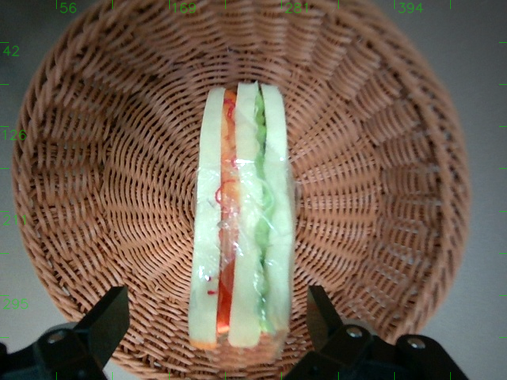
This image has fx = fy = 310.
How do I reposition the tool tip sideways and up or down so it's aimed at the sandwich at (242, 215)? Right by 0.5 centimeters and up by 4.4 centimeters
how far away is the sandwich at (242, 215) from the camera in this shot 14.8 centimeters
